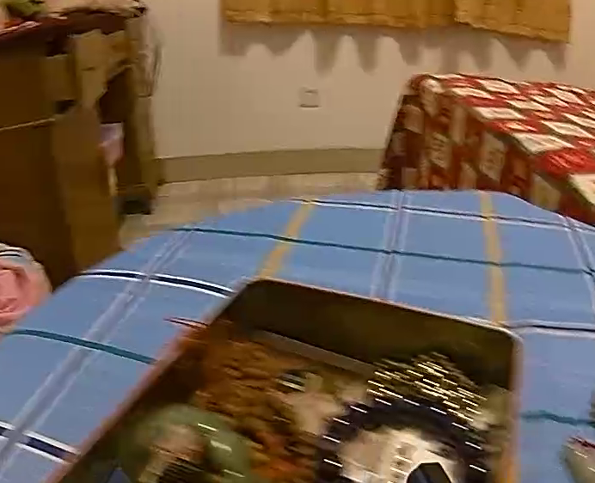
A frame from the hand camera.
Of the shallow metal tin at <372, 319> and the spot at pixel <551, 204>, which is a longer way from the camera?
Answer:
The spot at pixel <551, 204>.
Of the blue plaid table at <174, 293> and the spot at pixel <154, 45>, which is a longer way from the camera?
Answer:
The spot at pixel <154, 45>.
Of the spot at pixel <6, 188> and the spot at pixel <239, 27>, which is a longer way from the camera?
Answer:
The spot at pixel <239, 27>.
what depth is the spot at pixel <400, 295> at
Answer:
Roughly 341 millimeters.
From the camera, how far is the spot at pixel <81, 315>?
Answer:
Roughly 313 millimeters.
